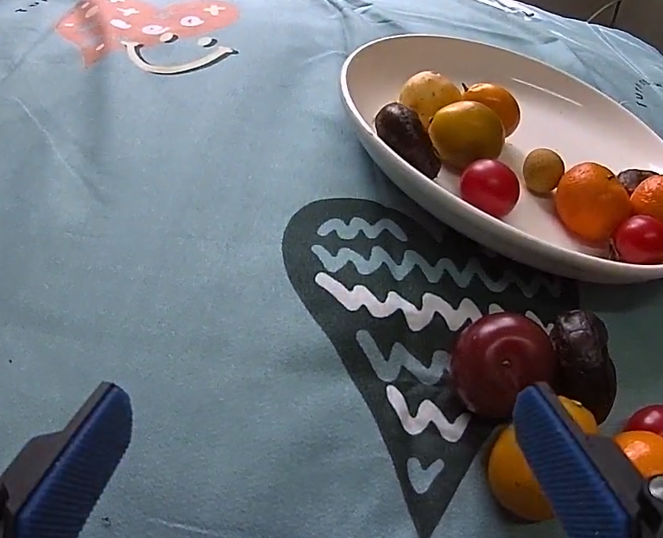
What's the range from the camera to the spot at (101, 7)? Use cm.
approximately 33.0 cm
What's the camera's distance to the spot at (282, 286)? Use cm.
approximately 19.3 cm
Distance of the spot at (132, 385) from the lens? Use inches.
approximately 6.0 in
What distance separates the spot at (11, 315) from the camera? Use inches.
approximately 6.2 in
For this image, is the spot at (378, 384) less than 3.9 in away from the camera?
nope
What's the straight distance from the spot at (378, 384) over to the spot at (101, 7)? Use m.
approximately 0.366 m
